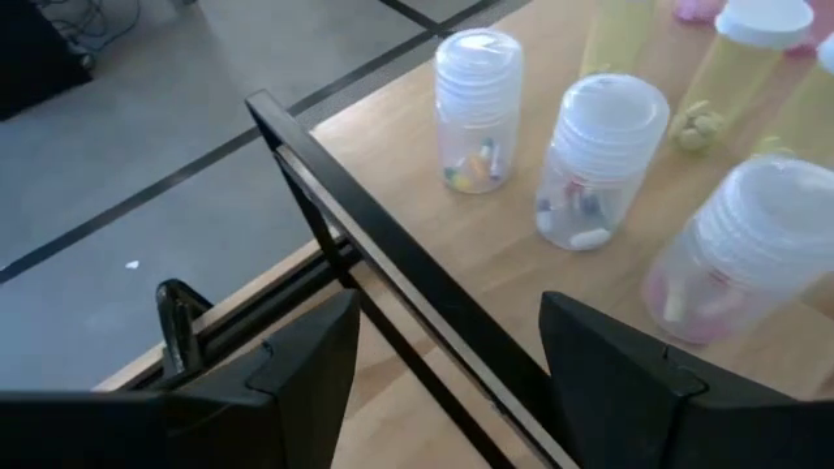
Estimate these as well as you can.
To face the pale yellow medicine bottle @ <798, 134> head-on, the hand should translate 137 mm to the right and 38 mm up.
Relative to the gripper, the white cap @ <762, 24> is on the right.
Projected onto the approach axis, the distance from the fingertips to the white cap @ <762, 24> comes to 66 mm.
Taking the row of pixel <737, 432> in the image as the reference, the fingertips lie above it.
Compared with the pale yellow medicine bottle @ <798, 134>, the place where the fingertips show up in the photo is lower.
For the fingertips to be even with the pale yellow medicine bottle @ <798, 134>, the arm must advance 71 mm.
